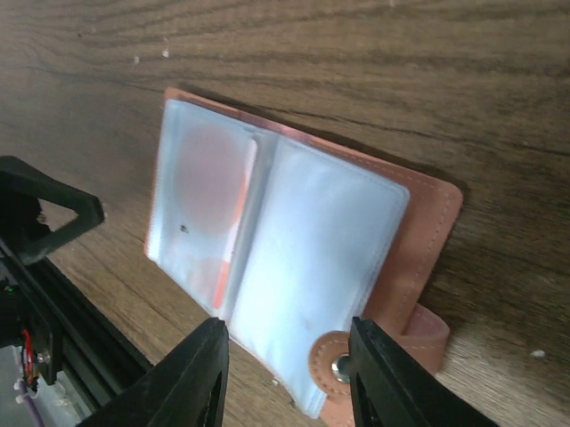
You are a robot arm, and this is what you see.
the spot at (384, 298) camera depth: 11.6 centimeters
the spot at (491, 160) z distance from camera: 10.1 centimeters
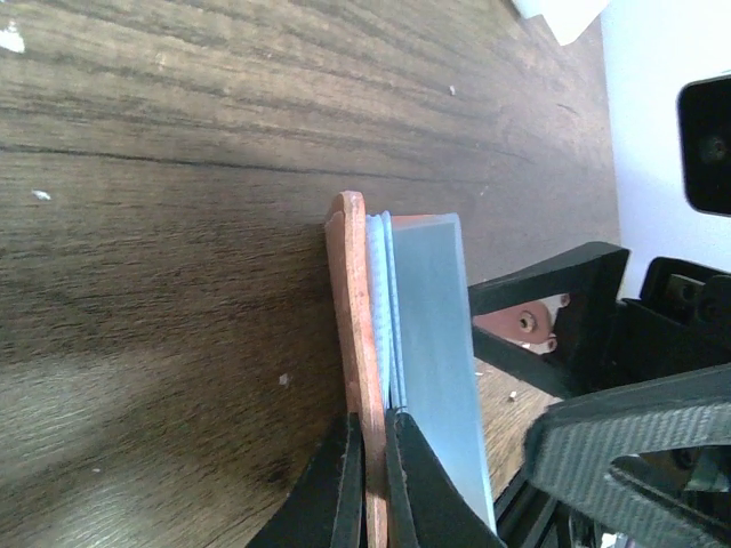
the spot at (452, 412) camera depth: 11.9 centimeters
the spot at (528, 387) z distance from camera: 29.5 centimeters
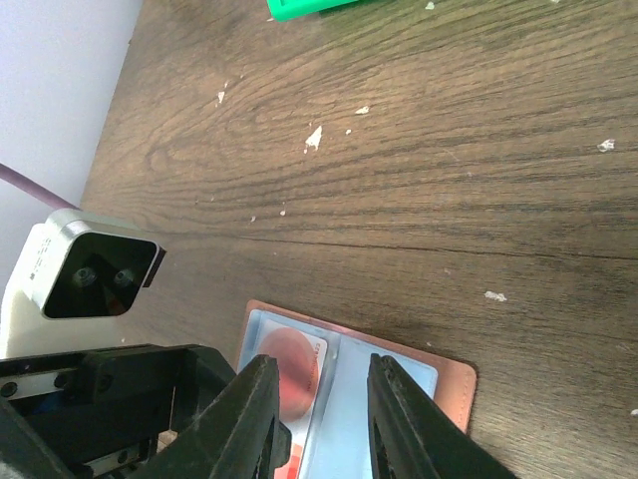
the spot at (379, 349) camera depth: 19.6 centimeters
the spot at (214, 329) z distance from camera: 30.3 centimeters
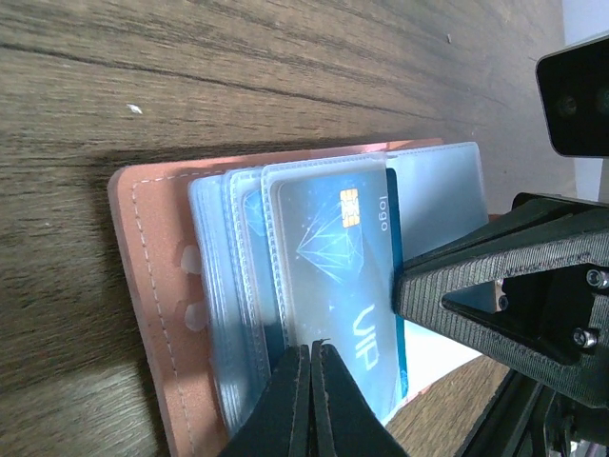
the spot at (472, 306) camera depth: 14.5 centimeters
the spot at (580, 147) z distance from camera: 14.7 centimeters
